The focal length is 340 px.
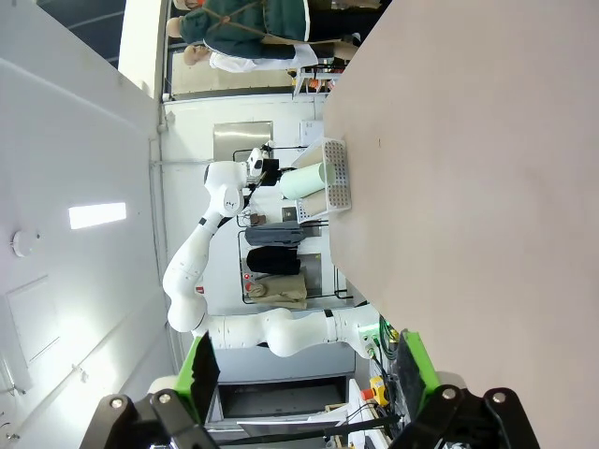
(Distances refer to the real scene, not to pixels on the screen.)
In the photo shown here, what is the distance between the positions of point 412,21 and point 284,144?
3.863 m

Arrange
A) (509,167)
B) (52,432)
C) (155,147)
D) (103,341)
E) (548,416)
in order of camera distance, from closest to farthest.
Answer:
(548,416) < (509,167) < (52,432) < (103,341) < (155,147)

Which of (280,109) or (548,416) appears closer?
(548,416)

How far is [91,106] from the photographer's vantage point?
222.9cm

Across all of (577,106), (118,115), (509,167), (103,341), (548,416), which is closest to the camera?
(577,106)

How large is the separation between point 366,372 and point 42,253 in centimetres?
355.7

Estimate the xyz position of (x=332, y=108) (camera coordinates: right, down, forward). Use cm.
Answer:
(9.9, -39.9, 101.1)

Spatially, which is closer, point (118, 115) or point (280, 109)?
point (118, 115)

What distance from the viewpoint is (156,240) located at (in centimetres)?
397.6

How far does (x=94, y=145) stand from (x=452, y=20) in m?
2.824

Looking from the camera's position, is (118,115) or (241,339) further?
(118,115)

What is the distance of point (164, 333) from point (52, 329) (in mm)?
2373

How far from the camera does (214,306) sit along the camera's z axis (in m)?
4.351

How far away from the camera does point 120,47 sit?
11.192ft

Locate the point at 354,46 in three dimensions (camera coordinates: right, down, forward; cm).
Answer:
(39.2, -139.7, 222.1)

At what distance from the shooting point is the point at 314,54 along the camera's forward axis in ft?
7.019

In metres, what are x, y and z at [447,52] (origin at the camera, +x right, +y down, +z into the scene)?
(0.180, -0.224, 0.347)

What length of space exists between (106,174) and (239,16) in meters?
1.841

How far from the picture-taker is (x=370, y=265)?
763 millimetres

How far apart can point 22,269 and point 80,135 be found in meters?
1.151

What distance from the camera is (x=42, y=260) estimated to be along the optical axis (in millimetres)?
1715

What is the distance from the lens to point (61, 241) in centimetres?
194.2

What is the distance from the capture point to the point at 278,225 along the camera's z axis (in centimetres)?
418.8
